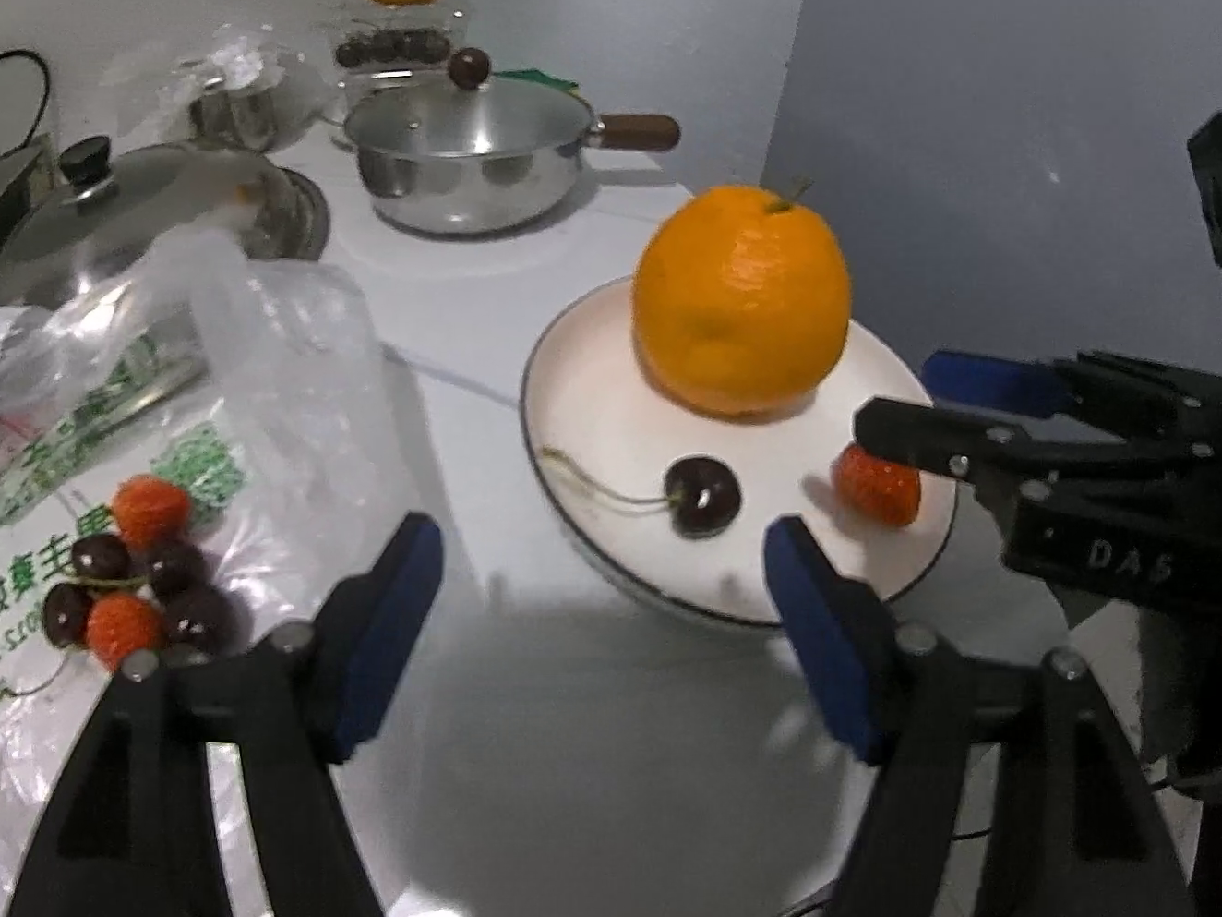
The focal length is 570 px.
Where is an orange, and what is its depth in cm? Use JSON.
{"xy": [742, 295], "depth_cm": 19.5}
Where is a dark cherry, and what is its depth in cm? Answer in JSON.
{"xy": [701, 491], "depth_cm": 19.1}
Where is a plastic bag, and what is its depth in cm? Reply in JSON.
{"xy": [281, 379], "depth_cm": 15.7}
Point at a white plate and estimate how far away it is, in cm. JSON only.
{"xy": [589, 404], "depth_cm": 24.0}
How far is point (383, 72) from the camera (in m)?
0.412
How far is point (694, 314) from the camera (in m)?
0.203
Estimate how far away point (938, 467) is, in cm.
13.4
